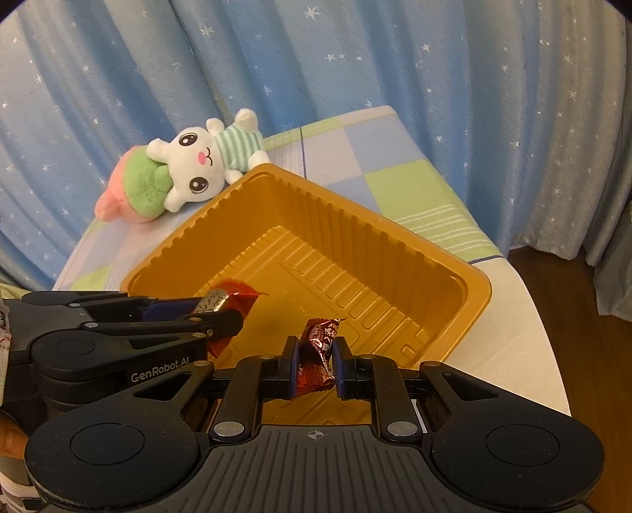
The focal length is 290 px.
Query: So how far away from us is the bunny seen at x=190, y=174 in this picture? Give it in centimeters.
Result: 39.9
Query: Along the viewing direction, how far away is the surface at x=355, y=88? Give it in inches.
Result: 19.8
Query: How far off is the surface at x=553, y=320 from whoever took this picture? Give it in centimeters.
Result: 83.2
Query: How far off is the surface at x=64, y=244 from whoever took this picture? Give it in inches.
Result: 30.1
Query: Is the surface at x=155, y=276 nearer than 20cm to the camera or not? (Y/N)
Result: N
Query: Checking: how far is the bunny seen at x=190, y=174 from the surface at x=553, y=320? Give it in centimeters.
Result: 120.6
